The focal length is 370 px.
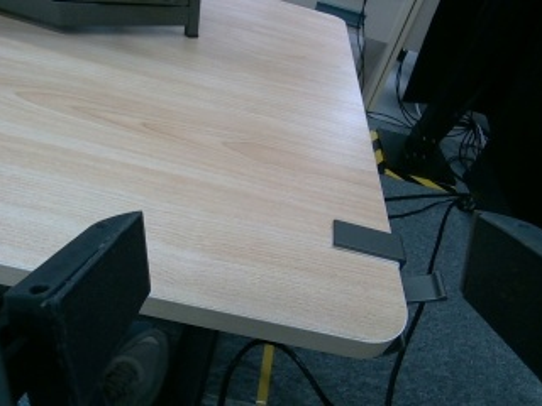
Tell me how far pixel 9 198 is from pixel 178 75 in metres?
0.237

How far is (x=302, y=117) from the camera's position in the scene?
0.417 m

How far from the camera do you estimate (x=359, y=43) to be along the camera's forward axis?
176.4 cm

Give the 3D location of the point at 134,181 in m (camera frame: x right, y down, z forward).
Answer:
(-0.103, -0.016, 0.279)

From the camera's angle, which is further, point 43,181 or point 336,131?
point 336,131

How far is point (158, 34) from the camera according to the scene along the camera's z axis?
0.486 meters

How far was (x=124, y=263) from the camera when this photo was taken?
0.081 metres

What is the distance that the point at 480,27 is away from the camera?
1.288 meters

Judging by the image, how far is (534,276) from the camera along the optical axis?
3.01 inches

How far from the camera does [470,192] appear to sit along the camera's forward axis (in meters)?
1.541

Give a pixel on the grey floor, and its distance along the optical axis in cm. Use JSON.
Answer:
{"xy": [458, 362], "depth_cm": 106.8}

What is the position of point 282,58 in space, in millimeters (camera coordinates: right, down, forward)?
(16, -210, 534)

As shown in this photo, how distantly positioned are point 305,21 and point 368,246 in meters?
0.573

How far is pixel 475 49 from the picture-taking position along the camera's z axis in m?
1.318

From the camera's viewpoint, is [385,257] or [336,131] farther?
[336,131]

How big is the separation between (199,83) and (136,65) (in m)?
0.072

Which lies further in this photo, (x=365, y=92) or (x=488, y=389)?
(x=365, y=92)

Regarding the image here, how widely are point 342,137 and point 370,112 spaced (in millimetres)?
1637
